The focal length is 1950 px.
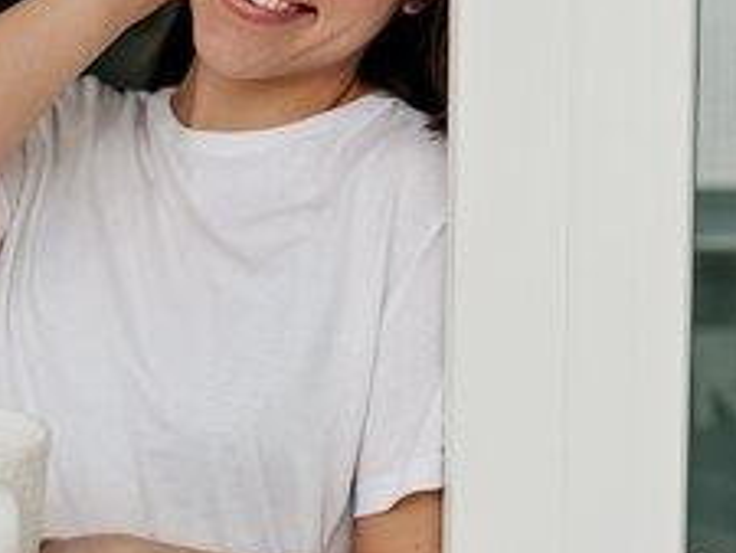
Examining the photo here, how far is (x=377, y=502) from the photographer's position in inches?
50.5

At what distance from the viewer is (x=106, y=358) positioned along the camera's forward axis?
1.33 m

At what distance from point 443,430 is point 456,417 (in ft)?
0.41

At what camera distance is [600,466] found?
1.11 meters

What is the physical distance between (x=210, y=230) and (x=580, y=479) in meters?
0.35

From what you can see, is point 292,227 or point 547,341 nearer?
point 547,341

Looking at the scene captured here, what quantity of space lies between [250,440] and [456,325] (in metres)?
0.26

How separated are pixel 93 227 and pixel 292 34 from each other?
21 cm

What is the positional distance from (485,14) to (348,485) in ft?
1.32

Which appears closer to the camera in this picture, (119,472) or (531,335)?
(531,335)

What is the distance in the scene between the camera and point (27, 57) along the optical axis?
1255 mm

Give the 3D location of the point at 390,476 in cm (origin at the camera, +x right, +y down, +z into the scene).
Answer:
(1, 13, 128)

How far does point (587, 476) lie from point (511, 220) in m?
0.15

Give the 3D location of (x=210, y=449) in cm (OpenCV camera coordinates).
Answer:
(-11, 12, 132)

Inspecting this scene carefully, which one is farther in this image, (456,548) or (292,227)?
(292,227)

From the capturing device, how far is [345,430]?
4.31ft

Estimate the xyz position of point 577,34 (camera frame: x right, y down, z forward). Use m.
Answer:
(0.12, -0.13, 1.07)

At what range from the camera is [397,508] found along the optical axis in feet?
4.21

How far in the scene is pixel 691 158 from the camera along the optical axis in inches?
42.4

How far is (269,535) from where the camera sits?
133cm

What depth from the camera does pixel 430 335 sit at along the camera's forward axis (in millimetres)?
1275
